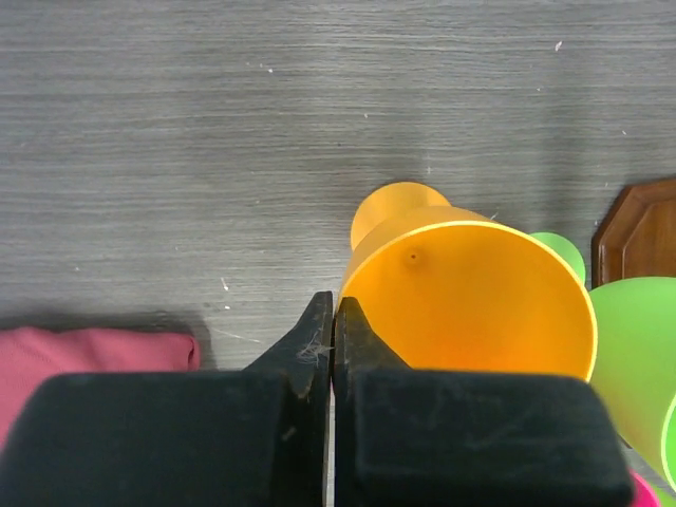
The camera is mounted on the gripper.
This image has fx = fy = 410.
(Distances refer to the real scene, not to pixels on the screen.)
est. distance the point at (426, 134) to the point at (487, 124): 0.042m.
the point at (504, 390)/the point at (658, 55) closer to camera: The point at (504, 390).
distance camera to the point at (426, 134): 0.273m.
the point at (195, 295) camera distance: 0.291m.
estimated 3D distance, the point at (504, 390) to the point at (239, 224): 0.262m.
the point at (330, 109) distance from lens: 0.265m.
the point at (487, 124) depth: 0.273m.
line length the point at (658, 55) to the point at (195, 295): 0.350m.
